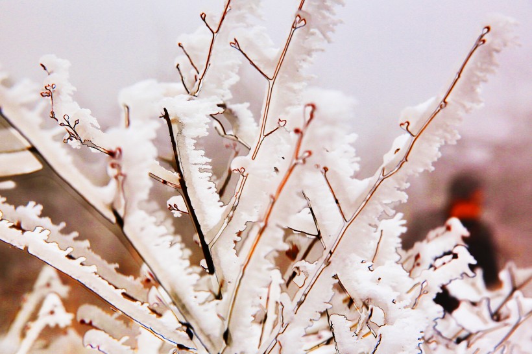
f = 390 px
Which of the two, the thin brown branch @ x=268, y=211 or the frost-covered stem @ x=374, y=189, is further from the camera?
I think the frost-covered stem.
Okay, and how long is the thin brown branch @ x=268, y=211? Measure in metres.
Around 0.158 metres long.
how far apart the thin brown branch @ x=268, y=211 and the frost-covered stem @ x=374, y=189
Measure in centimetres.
Around 9.1 centimetres, point to point.
